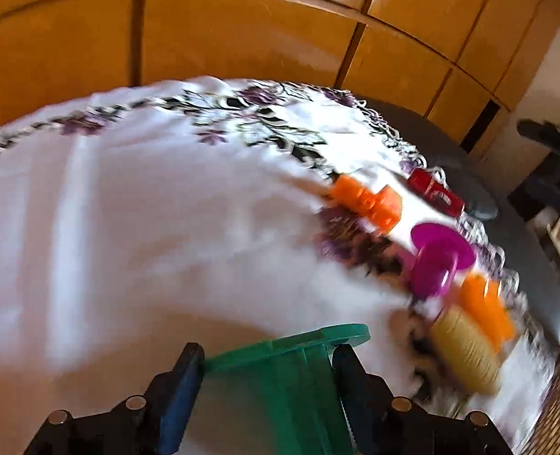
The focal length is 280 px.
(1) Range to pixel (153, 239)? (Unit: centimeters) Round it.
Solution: 16
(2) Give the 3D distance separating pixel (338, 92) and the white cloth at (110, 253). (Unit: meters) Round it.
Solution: 0.43
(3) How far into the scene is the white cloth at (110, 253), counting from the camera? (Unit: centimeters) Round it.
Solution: 14
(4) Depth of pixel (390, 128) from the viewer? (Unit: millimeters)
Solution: 387
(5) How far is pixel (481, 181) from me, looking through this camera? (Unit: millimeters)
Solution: 419
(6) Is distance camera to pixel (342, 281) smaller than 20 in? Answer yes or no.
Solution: Yes.
